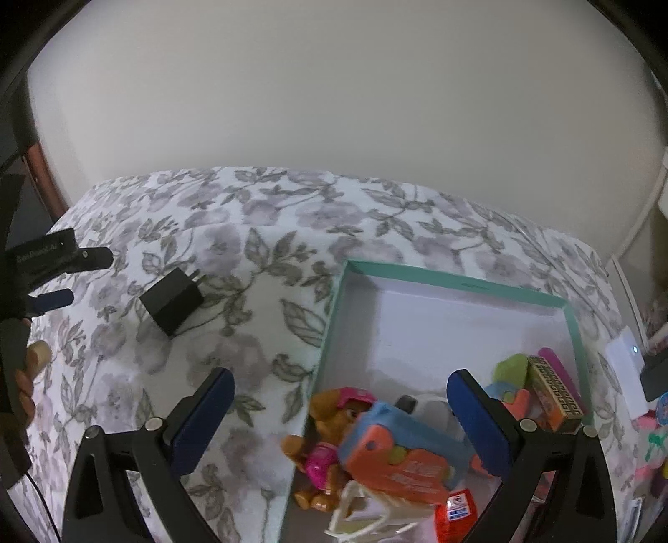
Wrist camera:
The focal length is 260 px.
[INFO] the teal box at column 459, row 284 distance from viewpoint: 20 cm
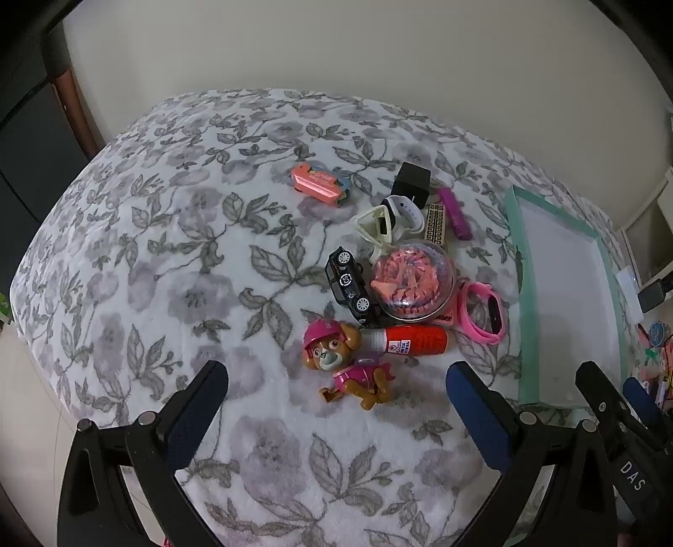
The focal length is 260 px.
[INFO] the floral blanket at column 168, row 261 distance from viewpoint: 24 cm
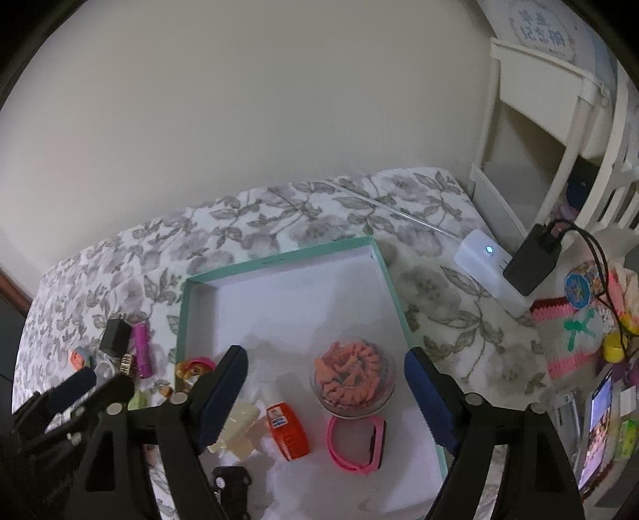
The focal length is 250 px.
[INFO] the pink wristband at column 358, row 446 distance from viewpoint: 18 cm
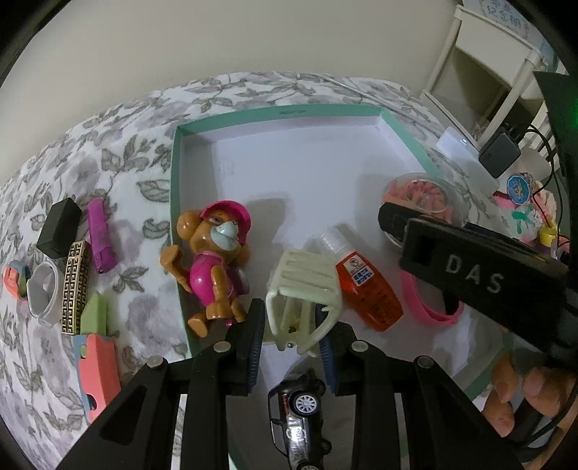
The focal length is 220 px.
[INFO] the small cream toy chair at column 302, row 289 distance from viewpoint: 9 cm
